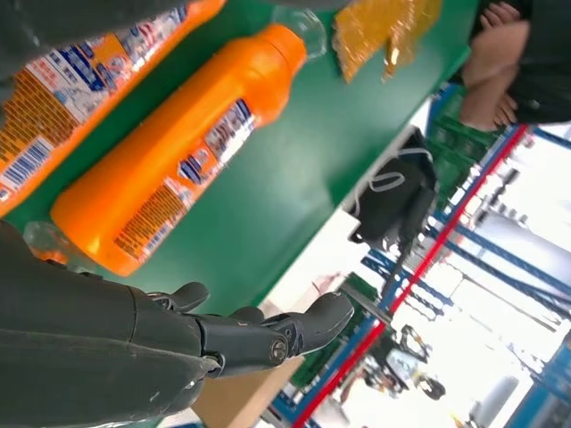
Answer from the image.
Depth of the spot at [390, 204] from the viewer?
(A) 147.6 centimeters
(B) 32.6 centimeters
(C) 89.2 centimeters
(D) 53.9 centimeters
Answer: (C) 89.2 centimeters
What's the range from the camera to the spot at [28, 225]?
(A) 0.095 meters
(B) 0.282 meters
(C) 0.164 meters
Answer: (B) 0.282 meters
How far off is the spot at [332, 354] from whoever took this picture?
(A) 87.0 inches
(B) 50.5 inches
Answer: (A) 87.0 inches
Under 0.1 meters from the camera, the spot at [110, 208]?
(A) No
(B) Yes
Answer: (A) No
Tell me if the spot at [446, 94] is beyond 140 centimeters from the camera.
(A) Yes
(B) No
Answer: (A) Yes
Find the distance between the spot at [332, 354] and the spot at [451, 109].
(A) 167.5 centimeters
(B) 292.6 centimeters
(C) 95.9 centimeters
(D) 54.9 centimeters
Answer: (A) 167.5 centimeters
